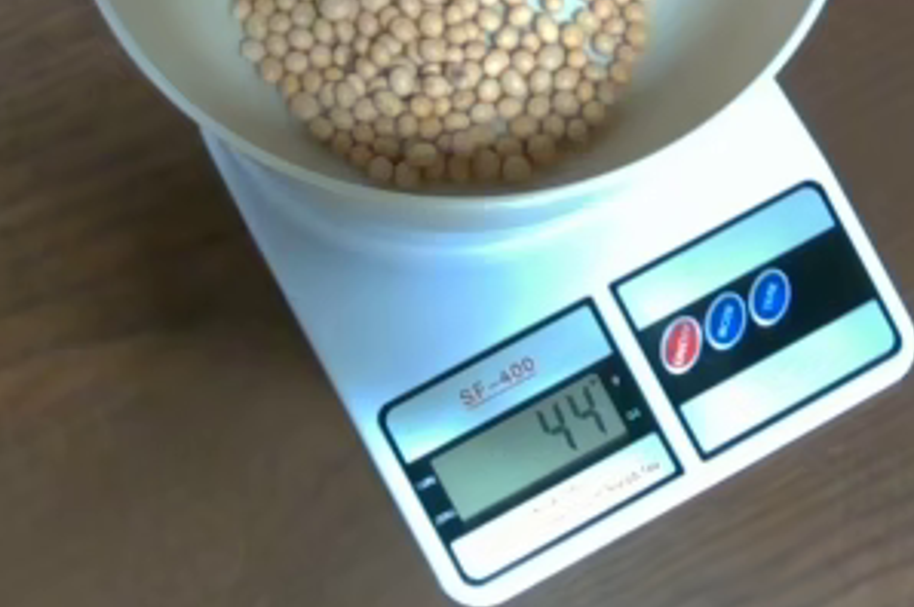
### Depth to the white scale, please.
27.3 cm

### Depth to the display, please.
27.2 cm

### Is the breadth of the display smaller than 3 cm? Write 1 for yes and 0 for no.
1

